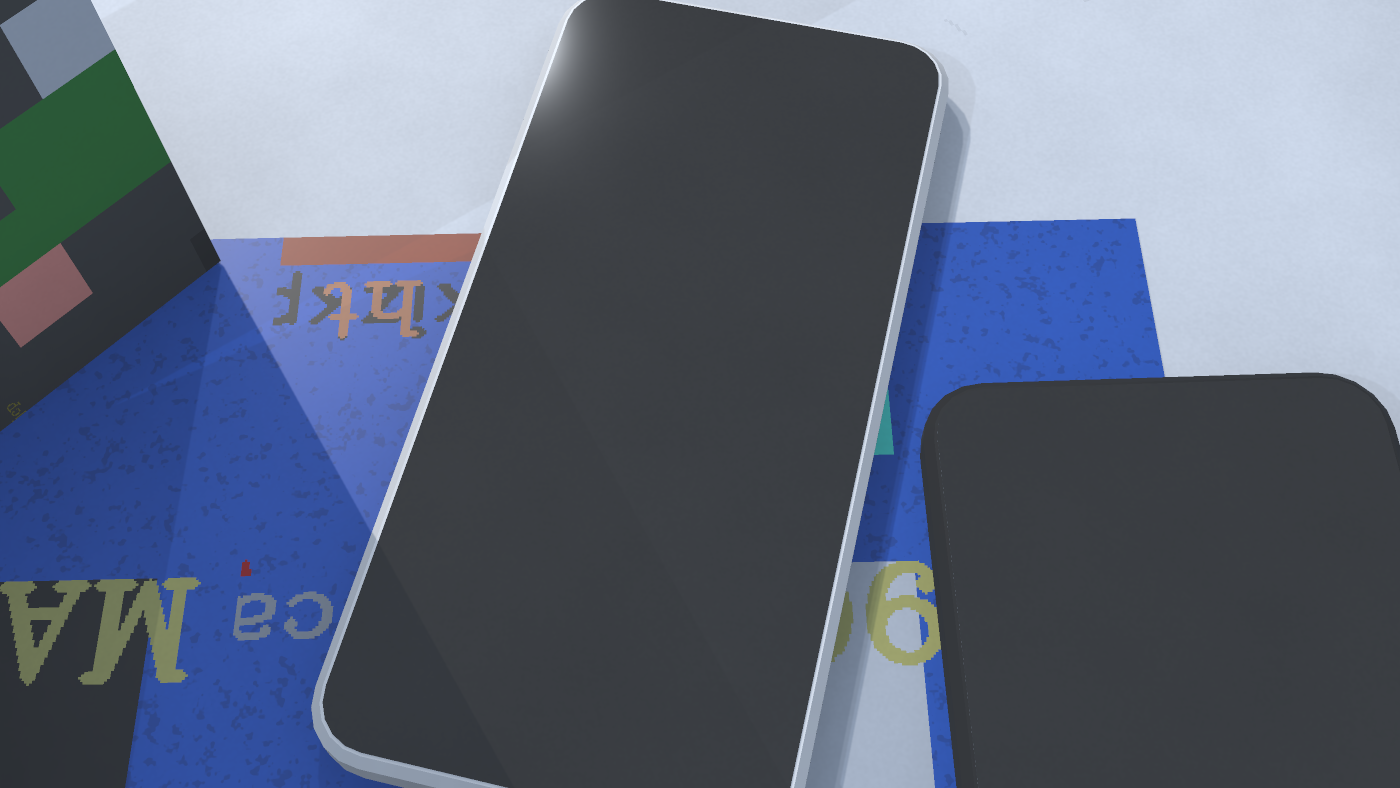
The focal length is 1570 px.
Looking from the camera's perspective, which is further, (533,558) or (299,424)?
(299,424)

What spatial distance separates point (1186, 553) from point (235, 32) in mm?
197

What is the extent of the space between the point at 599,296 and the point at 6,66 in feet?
0.31

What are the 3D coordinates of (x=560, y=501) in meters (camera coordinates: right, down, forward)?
(-0.022, 0.017, 0.243)

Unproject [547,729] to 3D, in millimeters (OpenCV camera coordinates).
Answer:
(-22, 48, 226)

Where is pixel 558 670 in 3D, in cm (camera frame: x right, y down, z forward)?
(-2.1, 4.0, 23.0)

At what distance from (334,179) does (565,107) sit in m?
0.04

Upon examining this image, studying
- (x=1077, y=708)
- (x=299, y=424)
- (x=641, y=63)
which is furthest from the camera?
(x=641, y=63)

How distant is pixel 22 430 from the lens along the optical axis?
0.851 ft

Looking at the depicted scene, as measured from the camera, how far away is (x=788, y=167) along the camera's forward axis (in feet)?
0.90

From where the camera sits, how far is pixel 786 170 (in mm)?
273

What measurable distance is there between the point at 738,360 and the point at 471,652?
0.06 m

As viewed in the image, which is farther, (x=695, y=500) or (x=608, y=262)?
(x=608, y=262)

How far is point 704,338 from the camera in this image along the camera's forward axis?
257mm

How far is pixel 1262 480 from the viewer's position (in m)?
0.24

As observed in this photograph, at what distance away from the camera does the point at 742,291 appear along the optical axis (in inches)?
10.29

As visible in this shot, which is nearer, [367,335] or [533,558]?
[533,558]

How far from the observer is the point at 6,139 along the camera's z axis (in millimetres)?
221

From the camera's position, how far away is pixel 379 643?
0.762 ft

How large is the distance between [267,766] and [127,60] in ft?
0.47

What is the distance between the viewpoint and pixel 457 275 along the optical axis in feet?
0.90

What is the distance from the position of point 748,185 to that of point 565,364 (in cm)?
4.7

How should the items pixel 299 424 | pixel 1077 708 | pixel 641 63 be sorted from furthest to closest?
1. pixel 641 63
2. pixel 299 424
3. pixel 1077 708
